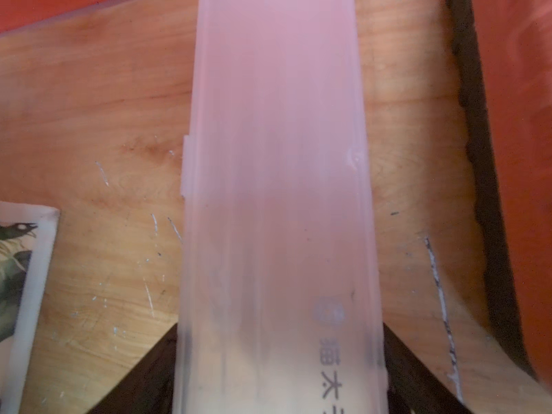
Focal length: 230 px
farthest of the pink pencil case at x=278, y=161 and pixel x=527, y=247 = pink pencil case at x=278, y=161
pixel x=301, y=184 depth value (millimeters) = 98
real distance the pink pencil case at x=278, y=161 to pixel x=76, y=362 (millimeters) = 180
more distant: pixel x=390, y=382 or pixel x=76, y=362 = pixel x=76, y=362
